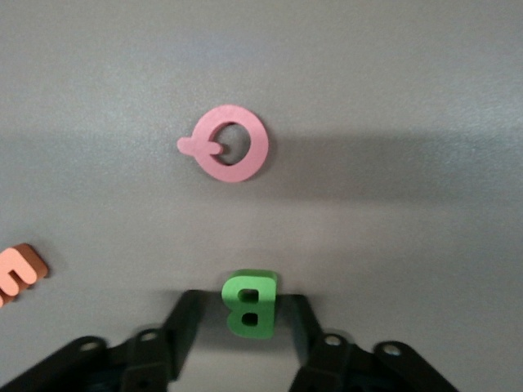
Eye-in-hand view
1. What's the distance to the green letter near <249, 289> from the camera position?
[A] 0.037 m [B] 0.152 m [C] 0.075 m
B
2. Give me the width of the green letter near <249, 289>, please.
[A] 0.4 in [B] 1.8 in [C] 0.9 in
C
